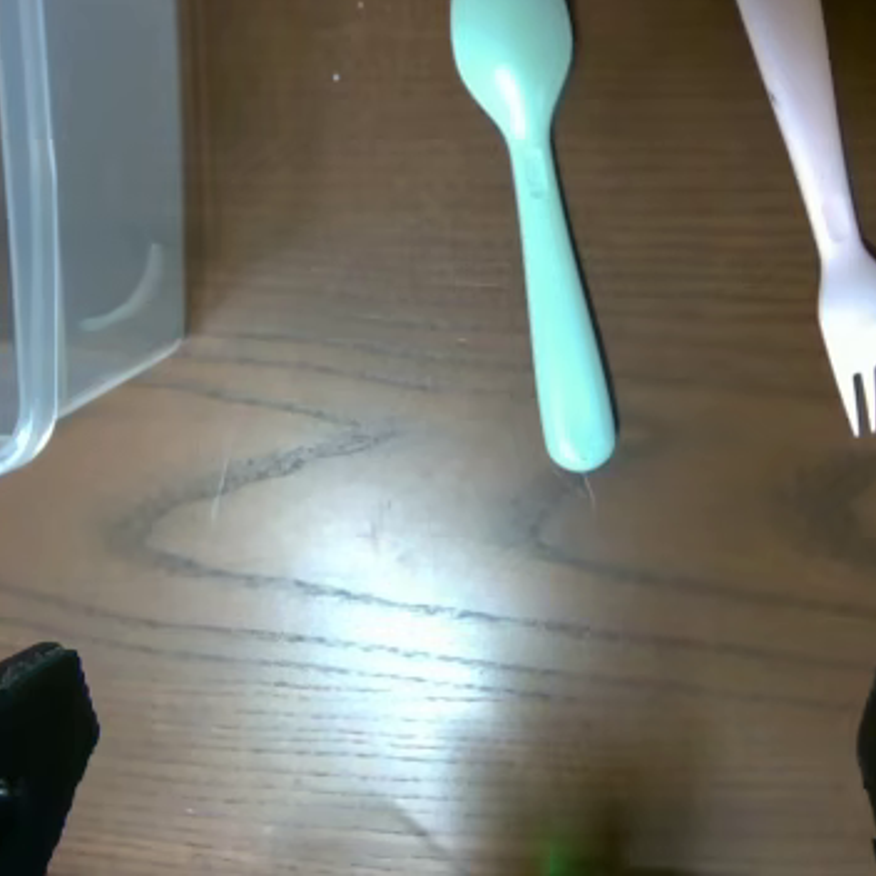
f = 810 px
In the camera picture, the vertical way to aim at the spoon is up.
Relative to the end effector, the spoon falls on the right.
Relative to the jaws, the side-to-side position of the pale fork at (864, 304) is 12 cm to the right.
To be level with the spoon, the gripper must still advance 18 cm.
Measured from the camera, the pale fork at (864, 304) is 23 cm away.
